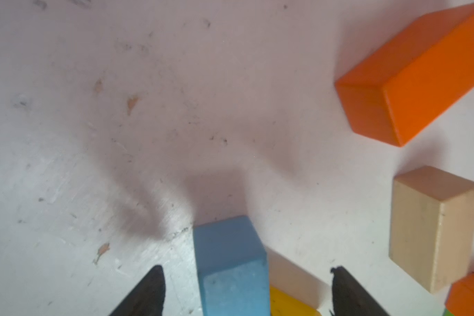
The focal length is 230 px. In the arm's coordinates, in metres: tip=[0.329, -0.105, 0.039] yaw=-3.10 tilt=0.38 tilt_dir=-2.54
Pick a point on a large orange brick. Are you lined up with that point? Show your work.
Large orange brick: at (397, 90)
Where the gripper would land: (245, 278)
Offset right in the picture ≈ 0.062 m
Offset up in the picture ≈ 0.069 m
Picture right, in the arm's axes = (cos(yaw), sin(yaw)) = (cos(-3.10), sin(-3.10)) = (-0.999, -0.042)
Picture up, in the arm's axes = (-sin(yaw), cos(yaw)) = (0.042, -0.999)
Move = offset right × picture right + offset up × picture up = 0.062 × (-0.999, -0.042) + 0.069 × (0.042, -0.999) = (-0.059, -0.072) m
Target = tip + move = (0.329, -0.105) + (-0.059, -0.072) = (0.270, -0.177) m
Distance to move = √((-0.059)² + (-0.072)²) = 0.093 m
Lined up (within 0.02 m)? 0.093 ≥ 0.02, so no
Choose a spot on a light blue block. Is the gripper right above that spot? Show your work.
Light blue block: at (231, 255)
Where the gripper would land: (245, 278)
Offset right in the picture ≈ -0.005 m
Offset up in the picture ≈ 0.009 m
Picture right, in the arm's axes = (cos(yaw), sin(yaw)) = (cos(-3.10), sin(-3.10)) = (-0.999, -0.042)
Picture up, in the arm's axes = (-sin(yaw), cos(yaw)) = (0.042, -0.999)
Move = offset right × picture right + offset up × picture up = -0.005 × (-0.999, -0.042) + 0.009 × (0.042, -0.999) = (0.005, -0.009) m
Target = tip + move = (0.329, -0.105) + (0.005, -0.009) = (0.334, -0.114) m
Distance to move = √(0.005² + (-0.009)²) = 0.010 m
Lined up (within 0.02 m)? 0.010 < 0.02, so yes
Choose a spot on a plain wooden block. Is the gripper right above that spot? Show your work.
Plain wooden block: at (434, 197)
Where the gripper would land: (245, 278)
Offset right in the picture ≈ 0.106 m
Offset up in the picture ≈ 0.017 m
Picture right, in the arm's axes = (cos(yaw), sin(yaw)) = (cos(-3.10), sin(-3.10)) = (-0.999, -0.042)
Picture up, in the arm's axes = (-sin(yaw), cos(yaw)) = (0.042, -0.999)
Move = offset right × picture right + offset up × picture up = 0.106 × (-0.999, -0.042) + 0.017 × (0.042, -0.999) = (-0.105, -0.021) m
Target = tip + move = (0.329, -0.105) + (-0.105, -0.021) = (0.224, -0.126) m
Distance to move = √((-0.105)² + (-0.021)²) = 0.107 m
Lined up (within 0.02 m)? 0.107 ≥ 0.02, so no
